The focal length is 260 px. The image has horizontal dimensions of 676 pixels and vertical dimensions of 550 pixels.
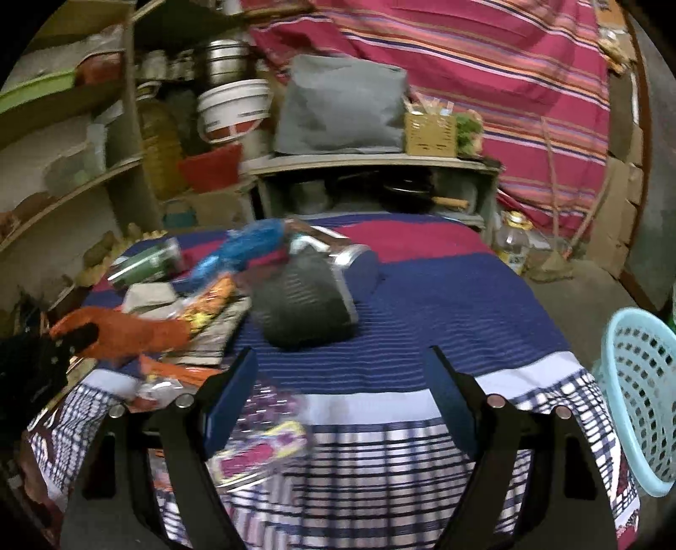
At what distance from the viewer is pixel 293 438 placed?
5.73 inches

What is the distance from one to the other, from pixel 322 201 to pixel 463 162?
0.482 m

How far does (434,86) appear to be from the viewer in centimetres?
79.7

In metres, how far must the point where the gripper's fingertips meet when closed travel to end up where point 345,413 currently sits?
0.070

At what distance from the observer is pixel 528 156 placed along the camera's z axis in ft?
2.963

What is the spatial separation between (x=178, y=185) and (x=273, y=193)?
40.3 centimetres

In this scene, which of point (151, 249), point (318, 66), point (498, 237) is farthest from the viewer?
point (498, 237)

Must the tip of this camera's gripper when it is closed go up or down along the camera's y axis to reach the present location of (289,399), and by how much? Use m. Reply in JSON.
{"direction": "down", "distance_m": 0.050}

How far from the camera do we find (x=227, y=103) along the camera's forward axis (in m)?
0.721

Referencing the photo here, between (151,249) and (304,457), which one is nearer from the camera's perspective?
(304,457)

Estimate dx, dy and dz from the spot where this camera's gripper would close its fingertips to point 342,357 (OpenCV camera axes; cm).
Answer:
(0.2, 3.0, 8.0)

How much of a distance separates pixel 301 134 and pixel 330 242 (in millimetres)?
740

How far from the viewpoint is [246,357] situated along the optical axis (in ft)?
0.331

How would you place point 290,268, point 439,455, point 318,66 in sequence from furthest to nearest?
point 318,66 → point 290,268 → point 439,455

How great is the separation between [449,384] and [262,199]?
80.4 centimetres

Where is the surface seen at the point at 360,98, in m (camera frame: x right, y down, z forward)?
(0.063, -0.533, 0.641)

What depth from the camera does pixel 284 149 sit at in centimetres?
87.5

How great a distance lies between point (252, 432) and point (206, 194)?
71.9 centimetres

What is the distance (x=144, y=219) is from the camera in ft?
2.263

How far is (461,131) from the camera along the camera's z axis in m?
0.730

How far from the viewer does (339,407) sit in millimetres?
171

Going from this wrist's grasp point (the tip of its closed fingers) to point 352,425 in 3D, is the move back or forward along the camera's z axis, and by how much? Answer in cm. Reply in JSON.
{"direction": "forward", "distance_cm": 2.8}

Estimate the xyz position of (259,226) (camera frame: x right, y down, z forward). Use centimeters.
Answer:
(-9.5, -6.1, 29.4)

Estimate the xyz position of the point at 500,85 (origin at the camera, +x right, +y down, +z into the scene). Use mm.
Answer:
(696, -833, 730)

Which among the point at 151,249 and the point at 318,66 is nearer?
the point at 151,249

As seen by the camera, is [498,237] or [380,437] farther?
[498,237]

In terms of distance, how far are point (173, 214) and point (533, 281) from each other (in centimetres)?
152.5
